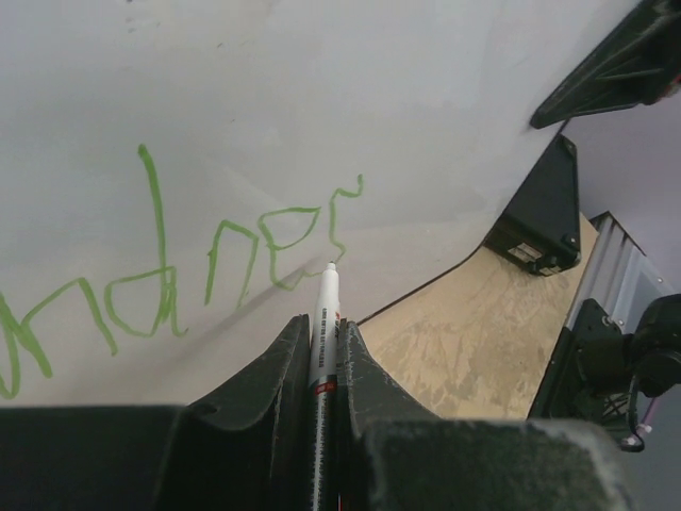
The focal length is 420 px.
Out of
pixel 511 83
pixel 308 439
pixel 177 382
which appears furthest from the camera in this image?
pixel 177 382

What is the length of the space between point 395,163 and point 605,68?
0.141m

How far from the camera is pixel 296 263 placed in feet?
0.661

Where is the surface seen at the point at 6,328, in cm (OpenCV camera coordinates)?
(-10.2, 2.1, 12.3)

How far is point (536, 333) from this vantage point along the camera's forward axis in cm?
49.5

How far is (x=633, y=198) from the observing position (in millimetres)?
640

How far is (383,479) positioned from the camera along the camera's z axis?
32 mm

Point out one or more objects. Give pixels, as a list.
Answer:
- slim white pen (328, 293)

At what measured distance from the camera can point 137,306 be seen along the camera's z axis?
0.152m

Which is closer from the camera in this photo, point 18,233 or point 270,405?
point 270,405

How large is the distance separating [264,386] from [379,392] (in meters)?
0.022

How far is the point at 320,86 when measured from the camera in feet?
0.418

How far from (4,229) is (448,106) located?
0.530 ft

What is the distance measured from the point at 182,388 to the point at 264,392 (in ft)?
0.570

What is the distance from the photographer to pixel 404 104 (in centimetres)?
16.0

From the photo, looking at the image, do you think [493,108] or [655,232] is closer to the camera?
[493,108]

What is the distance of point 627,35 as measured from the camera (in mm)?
215

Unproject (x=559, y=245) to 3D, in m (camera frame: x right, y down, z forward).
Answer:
(0.243, -0.015, 0.474)
